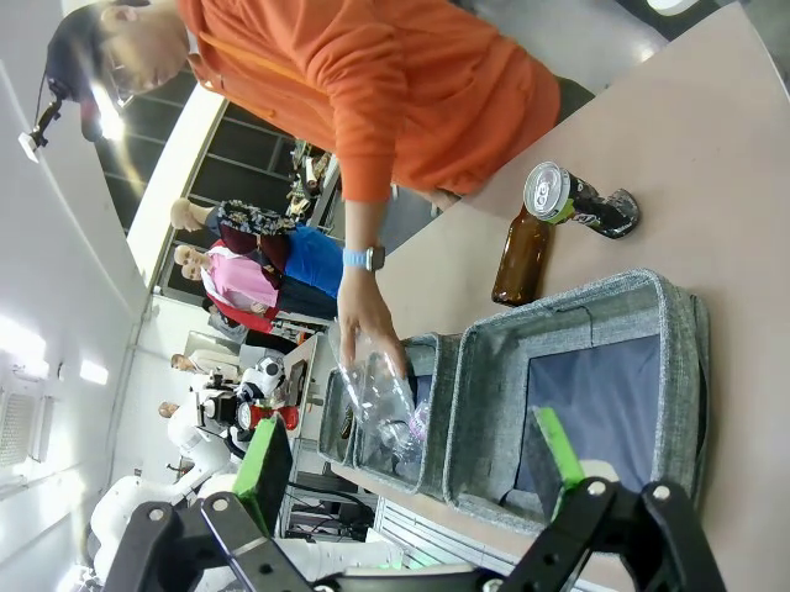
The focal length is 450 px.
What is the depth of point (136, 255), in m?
5.00
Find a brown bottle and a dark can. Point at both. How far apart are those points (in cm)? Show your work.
Brown bottle: pixel (525, 252), depth ≈ 56.0 cm
Dark can: pixel (558, 197), depth ≈ 38.7 cm
Offset across the image ≈ 3.5 cm
Depth offset = 56.0 − 38.7 = 17.3 cm
Distance = √(offset across the image² + depth offset²) = √(3.5² + 17.3²) = 17.7 cm
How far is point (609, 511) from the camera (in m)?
0.09
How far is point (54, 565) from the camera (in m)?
2.55
